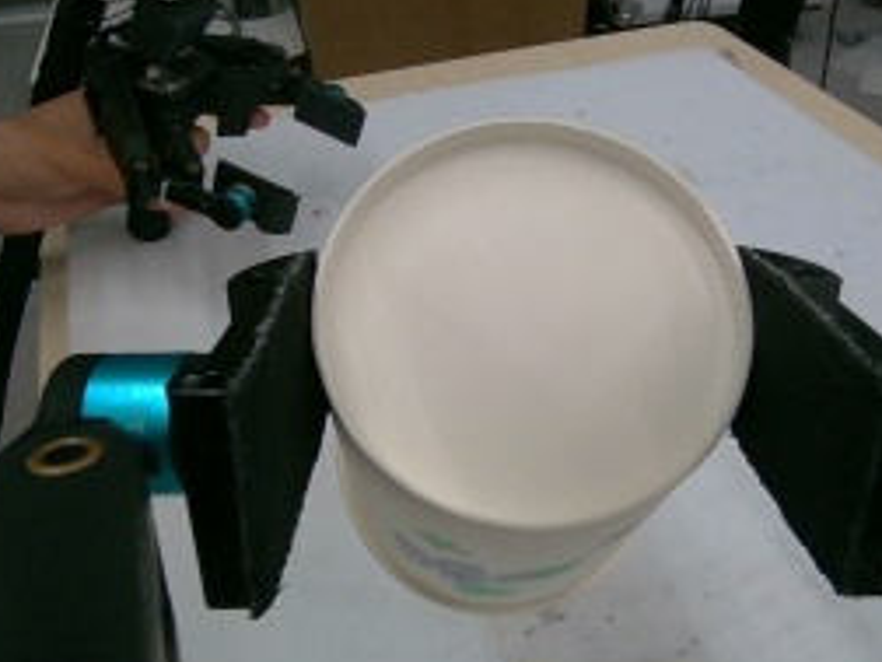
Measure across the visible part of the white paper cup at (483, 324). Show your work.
Real size ≈ 5.3 cm
Endpoints: (356, 201), (661, 496)
Apparent size = √((661 - 356)² + (496 - 201)²) = 424 px
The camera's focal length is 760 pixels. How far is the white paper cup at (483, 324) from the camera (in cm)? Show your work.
Distance = focal length × real size / apparent size = 760 × 5.3 / 424 = 9.5 cm
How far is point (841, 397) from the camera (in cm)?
7.9
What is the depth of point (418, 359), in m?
0.096
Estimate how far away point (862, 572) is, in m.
0.081
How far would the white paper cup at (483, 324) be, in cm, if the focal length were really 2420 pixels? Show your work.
Distance = focal length × real size / apparent size = 2420 × 5.3 / 424 = 30.2 cm
